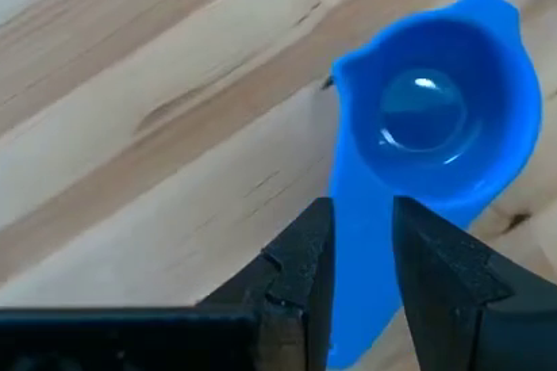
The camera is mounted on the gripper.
<question>Along the gripper's pointing direction, how far is the fingertip plane from the blue cup seen at (434, 132)? (Unit: meters) No need to be exact. Digits only.</question>
<answer>0.04</answer>
<question>The blue cup seen at (434, 132): left or right of the hand?</question>
<answer>right</answer>
